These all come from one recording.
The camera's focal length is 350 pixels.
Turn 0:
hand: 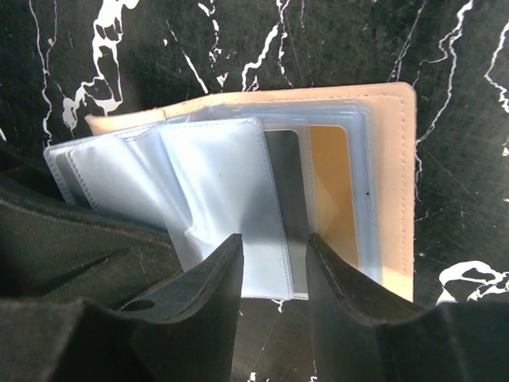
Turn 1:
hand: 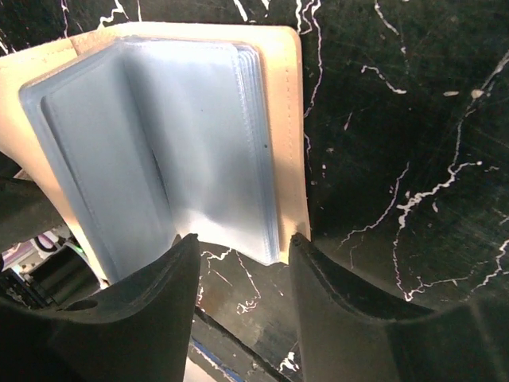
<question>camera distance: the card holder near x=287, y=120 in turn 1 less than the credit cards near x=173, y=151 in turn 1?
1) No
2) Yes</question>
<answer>2)</answer>
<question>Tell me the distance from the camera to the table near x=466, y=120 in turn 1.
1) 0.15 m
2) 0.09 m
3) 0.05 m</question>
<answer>2)</answer>
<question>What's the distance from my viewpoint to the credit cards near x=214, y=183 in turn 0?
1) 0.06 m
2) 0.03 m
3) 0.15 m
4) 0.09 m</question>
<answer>3)</answer>
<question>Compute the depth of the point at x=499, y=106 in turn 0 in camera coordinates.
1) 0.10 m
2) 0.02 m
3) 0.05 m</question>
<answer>1)</answer>
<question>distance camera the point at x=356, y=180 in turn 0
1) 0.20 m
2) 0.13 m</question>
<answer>2)</answer>
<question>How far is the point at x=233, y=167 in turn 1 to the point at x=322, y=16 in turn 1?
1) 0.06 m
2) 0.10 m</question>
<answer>1)</answer>
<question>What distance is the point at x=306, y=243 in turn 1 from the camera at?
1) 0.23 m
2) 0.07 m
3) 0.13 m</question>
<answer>3)</answer>
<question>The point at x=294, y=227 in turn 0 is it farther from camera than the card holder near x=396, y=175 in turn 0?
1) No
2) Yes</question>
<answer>2)</answer>
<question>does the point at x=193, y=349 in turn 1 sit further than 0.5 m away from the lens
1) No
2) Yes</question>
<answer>1)</answer>
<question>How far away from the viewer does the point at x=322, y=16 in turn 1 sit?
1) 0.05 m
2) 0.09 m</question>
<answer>2)</answer>
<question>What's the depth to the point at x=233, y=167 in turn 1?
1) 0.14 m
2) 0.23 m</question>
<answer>1)</answer>
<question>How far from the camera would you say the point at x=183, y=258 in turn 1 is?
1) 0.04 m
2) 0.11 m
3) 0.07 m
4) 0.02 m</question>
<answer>2)</answer>
